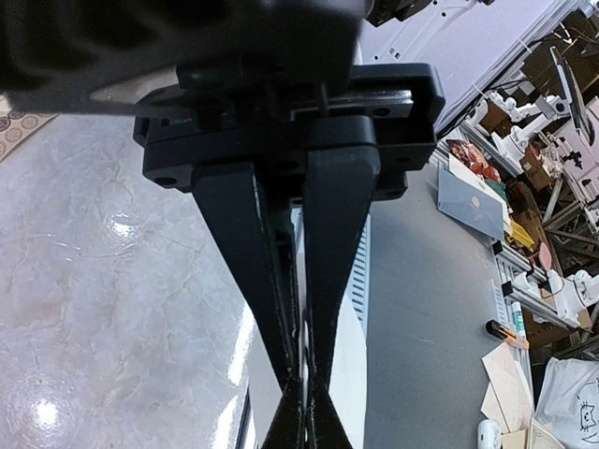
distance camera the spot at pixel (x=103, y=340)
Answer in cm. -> ~24.6 centimetres.
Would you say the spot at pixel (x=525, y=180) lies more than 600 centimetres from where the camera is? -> No.
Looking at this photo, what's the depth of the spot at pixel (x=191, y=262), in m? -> ~0.332 metres.
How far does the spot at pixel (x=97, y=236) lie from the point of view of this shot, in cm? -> ~29.2 centimetres.
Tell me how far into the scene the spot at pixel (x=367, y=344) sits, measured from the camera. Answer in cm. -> ~38.4 centimetres.
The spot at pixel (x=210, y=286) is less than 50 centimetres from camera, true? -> Yes.
